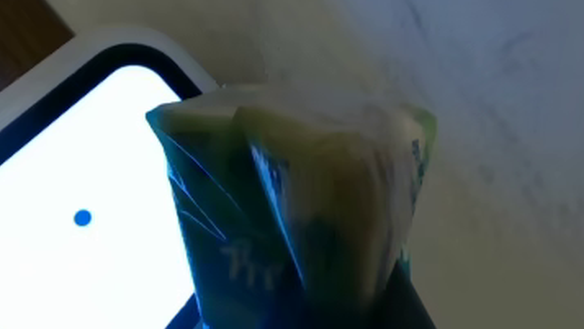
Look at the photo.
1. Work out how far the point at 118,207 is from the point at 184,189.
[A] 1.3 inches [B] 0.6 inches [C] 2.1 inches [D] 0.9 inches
[C]
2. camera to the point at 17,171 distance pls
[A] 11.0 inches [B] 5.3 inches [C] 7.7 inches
[B]
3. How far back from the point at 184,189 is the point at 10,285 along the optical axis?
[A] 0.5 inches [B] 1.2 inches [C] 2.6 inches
[B]
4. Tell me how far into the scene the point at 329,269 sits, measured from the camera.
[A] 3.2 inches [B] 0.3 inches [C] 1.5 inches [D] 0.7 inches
[A]
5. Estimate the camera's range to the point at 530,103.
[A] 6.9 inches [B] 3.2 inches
[A]
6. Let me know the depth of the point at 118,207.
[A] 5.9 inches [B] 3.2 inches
[A]
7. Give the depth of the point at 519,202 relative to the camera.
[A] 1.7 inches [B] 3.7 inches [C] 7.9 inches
[C]
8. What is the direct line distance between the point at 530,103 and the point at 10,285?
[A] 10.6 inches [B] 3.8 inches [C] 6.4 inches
[C]
